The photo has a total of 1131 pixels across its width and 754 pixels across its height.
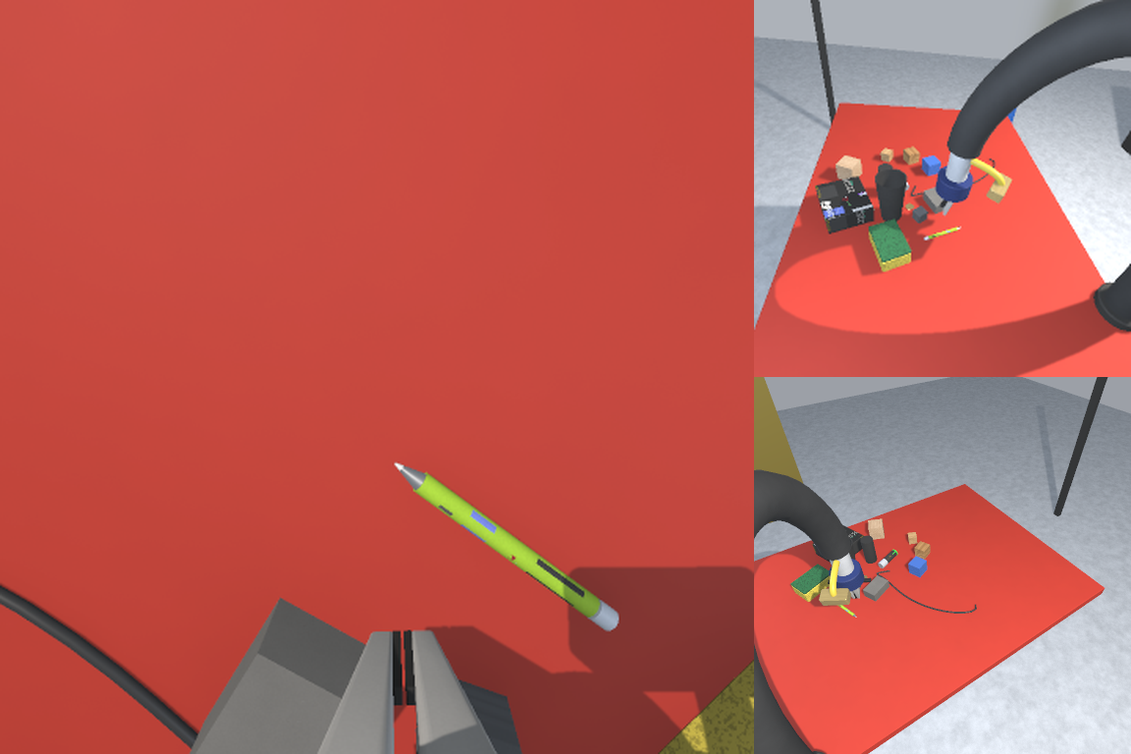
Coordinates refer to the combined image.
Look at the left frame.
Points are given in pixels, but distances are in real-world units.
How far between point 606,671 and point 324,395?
142mm

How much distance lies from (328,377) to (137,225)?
0.253ft

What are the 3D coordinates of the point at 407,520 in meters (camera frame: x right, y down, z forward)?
(0.011, 0.050, 0.156)

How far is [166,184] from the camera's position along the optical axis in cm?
14.1

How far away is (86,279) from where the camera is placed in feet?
0.483

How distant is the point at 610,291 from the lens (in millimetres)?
139

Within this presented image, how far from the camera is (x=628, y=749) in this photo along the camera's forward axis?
167mm

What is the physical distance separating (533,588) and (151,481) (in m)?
0.139

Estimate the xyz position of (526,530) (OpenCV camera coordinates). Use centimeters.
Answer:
(5.1, 5.3, 15.4)

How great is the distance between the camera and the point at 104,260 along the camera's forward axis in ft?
0.478

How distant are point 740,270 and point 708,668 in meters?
0.138

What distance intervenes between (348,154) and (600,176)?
0.249 ft

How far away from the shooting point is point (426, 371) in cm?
14.7

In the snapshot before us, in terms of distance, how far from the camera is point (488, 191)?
13.6cm

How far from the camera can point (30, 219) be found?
0.475 feet

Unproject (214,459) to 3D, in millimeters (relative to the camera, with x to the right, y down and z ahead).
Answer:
(-56, 28, 155)

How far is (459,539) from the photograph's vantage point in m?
0.156
